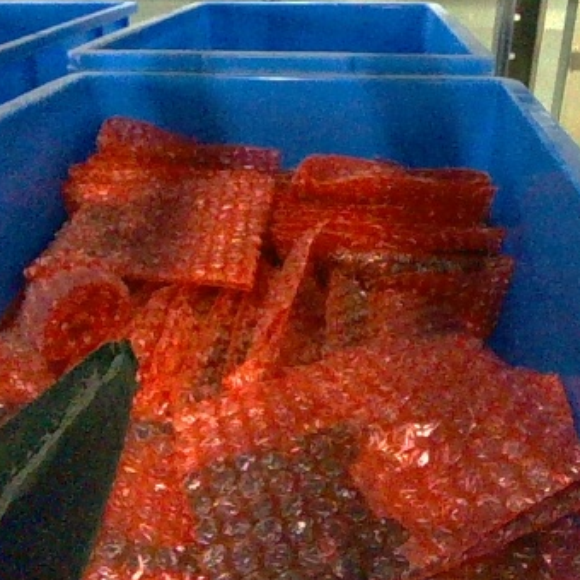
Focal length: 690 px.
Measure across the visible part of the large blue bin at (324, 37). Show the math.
True size ≈ 35.3 cm
Endpoints: (106, 36), (477, 39)
Size in the image = √((477 - 106)² + (39 - 36)²) = 371 px
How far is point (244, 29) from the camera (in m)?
0.980
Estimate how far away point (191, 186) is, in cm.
46.2
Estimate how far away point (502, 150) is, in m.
0.486
